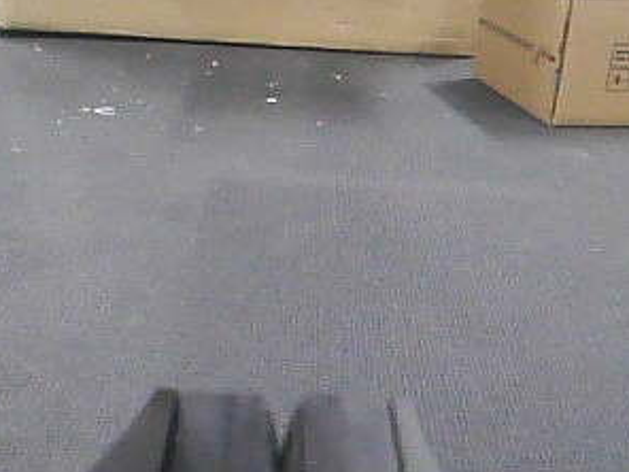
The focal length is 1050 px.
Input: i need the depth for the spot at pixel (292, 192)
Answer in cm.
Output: About 60.6 cm.
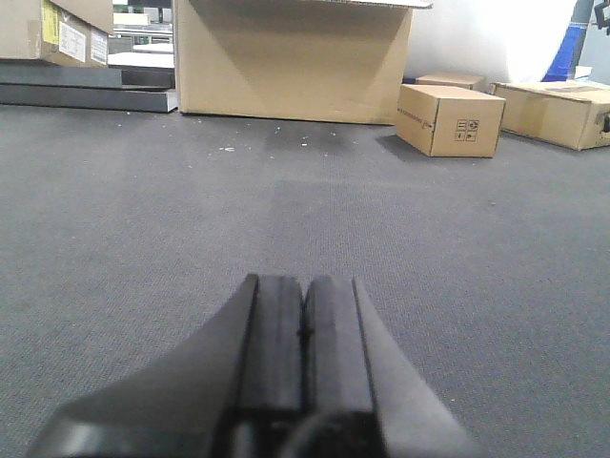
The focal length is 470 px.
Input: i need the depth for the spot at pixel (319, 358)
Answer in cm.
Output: About 8.6 cm.
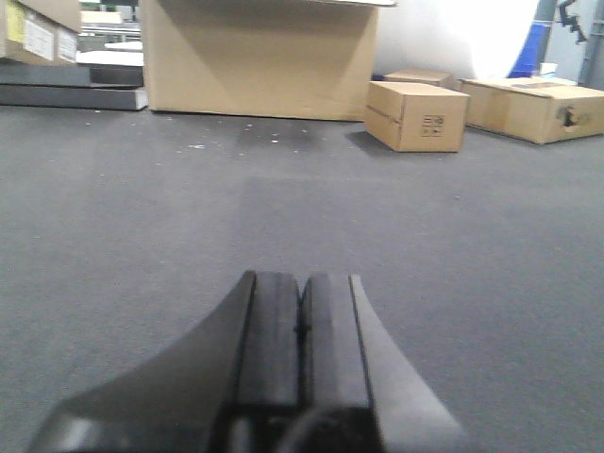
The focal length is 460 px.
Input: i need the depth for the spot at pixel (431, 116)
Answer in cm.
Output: About 74.4 cm.
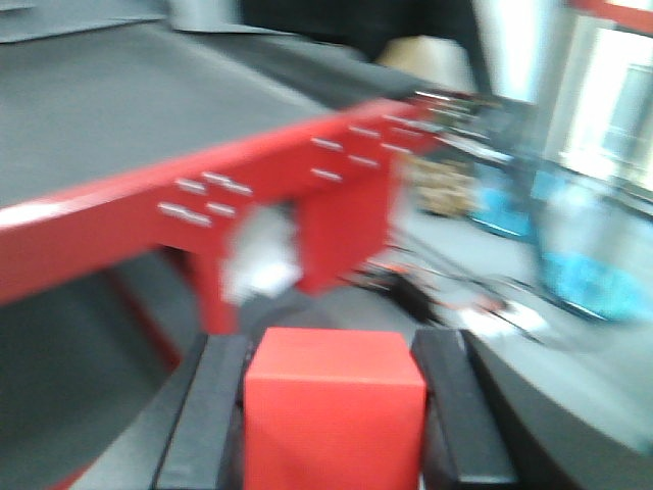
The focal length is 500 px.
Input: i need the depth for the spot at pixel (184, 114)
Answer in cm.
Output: About 81.6 cm.
